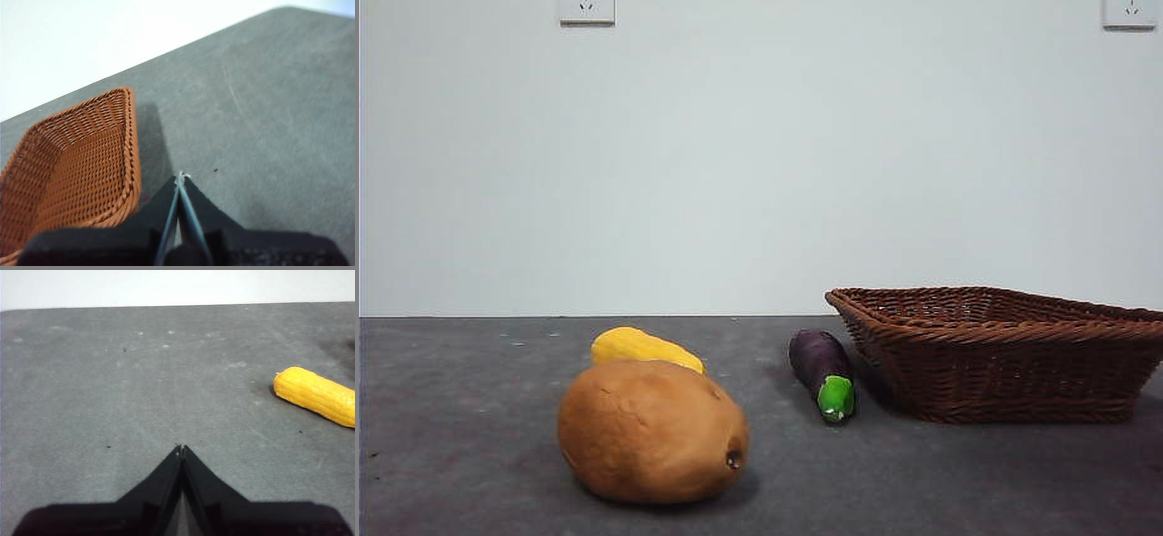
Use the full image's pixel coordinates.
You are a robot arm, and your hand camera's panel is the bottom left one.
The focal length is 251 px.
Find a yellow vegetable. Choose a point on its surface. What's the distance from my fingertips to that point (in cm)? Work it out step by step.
Where the fingertips would meet: pixel (181, 454), depth ≈ 13.3 cm
Yellow vegetable: pixel (316, 395), depth ≈ 30.7 cm
Forward = object depth - fingertip depth = 30.7 - 13.3 = 17.4 cm
Right of the fingertips ≈ 16.3 cm
Down from the fingertips ≈ -3.6 cm
Total distance = sqrt(forward^2 + right^2 + down^2) = sqrt(17.4^2 + 16.3^2 + (-3.6)^2) = 24.1 cm
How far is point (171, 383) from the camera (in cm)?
36.9
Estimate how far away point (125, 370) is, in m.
0.40
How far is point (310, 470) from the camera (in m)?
0.25
